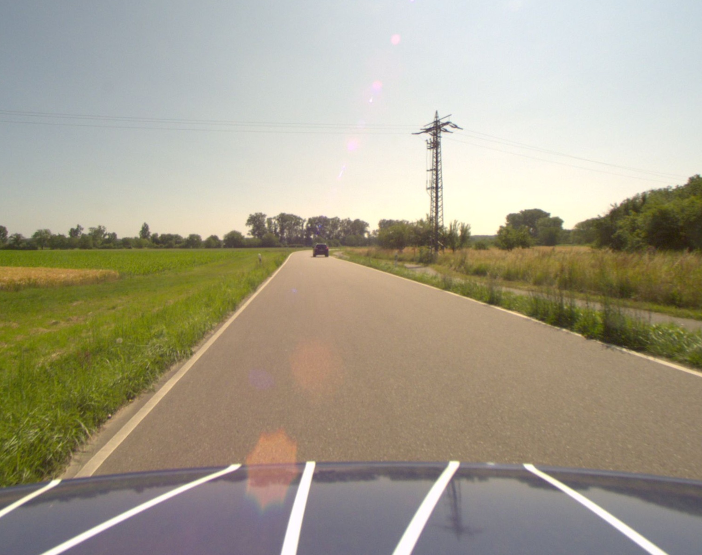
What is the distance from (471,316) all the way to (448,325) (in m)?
1.37

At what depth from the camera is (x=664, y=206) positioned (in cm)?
4779

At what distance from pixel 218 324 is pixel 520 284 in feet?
42.2

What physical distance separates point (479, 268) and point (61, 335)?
19039 mm

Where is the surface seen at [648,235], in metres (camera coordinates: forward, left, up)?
(49.65, -32.11, 4.76)

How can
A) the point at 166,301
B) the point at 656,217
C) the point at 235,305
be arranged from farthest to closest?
the point at 656,217, the point at 166,301, the point at 235,305

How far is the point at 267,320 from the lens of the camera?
9.39m

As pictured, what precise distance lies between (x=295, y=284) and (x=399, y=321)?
29.2 feet

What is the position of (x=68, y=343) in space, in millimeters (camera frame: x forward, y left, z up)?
(8804, 6178, -1434)

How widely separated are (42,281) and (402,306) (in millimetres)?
18333

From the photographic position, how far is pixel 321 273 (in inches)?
886

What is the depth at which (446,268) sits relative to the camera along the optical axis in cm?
3099

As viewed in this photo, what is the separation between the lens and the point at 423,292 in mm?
14200

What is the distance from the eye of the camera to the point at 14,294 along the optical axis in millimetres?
16935

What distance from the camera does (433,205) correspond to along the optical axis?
40216 mm

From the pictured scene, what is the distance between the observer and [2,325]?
11769 millimetres

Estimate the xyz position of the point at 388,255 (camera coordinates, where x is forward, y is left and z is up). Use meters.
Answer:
(49.38, -4.05, 2.60)

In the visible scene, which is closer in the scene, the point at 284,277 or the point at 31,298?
the point at 31,298

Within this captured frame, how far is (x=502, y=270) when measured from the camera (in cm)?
2086

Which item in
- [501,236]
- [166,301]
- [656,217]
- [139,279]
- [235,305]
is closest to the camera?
[235,305]

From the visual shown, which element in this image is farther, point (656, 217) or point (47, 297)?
point (656, 217)

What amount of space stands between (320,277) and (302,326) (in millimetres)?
11709

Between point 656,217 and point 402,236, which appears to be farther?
point 402,236
